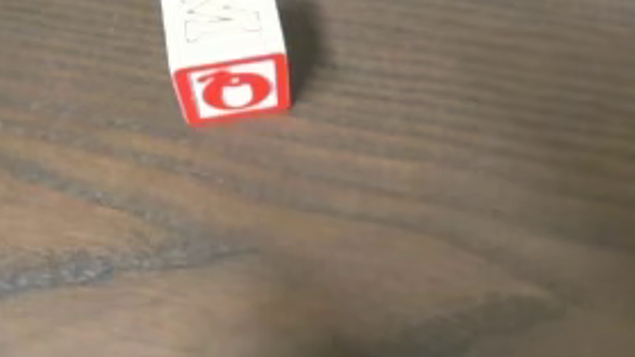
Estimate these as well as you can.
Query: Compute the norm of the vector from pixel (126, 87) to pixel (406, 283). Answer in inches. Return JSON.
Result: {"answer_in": 3.9}
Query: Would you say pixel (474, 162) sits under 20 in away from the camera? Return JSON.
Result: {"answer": true}
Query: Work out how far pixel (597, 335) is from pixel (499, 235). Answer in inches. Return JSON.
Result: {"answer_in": 1.4}
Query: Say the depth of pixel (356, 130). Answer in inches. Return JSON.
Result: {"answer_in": 8.3}
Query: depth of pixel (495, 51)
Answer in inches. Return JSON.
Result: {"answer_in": 8.7}
